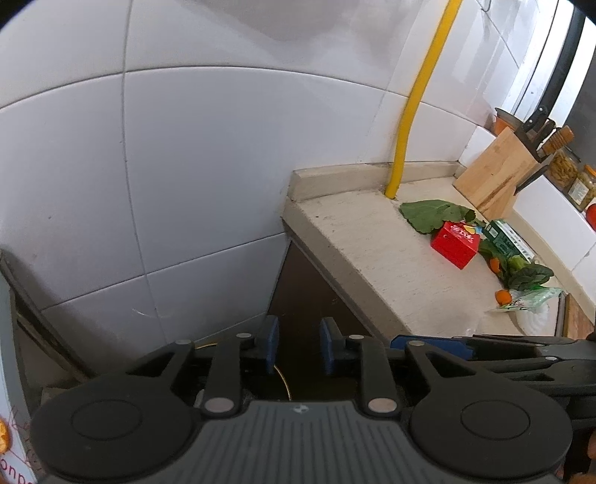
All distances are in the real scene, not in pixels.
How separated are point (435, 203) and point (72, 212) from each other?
50.5 centimetres

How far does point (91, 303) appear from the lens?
0.921ft

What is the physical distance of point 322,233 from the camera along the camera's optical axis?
13.37 inches

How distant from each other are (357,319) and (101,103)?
0.374 meters

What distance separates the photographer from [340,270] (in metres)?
0.331

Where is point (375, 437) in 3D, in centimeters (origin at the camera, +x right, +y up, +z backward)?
(1.5, -3.6, -4.6)

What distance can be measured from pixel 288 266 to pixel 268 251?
0.045 metres

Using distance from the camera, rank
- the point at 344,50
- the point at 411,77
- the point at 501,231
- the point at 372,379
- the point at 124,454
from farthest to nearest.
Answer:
the point at 501,231 → the point at 411,77 → the point at 344,50 → the point at 372,379 → the point at 124,454

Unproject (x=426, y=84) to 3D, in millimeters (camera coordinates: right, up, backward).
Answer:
(193, 265, -332)

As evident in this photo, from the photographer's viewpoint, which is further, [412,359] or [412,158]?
[412,158]

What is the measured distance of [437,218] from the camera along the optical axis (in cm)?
39.6

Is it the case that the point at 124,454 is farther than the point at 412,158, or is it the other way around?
the point at 412,158

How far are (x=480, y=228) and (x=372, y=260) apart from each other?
0.236 metres

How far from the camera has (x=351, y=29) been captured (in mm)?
221

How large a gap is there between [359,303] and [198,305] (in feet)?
0.872

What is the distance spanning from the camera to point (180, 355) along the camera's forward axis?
8.3 cm

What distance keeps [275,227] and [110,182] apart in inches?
9.77

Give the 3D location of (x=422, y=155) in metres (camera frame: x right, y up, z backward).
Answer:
(0.260, 0.216, -0.521)

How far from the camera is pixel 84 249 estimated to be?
229 mm

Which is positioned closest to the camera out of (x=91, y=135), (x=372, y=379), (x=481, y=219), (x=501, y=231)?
(x=372, y=379)

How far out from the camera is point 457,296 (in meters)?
0.327

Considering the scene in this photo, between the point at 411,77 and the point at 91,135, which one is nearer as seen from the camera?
the point at 91,135

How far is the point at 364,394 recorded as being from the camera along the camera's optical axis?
63mm
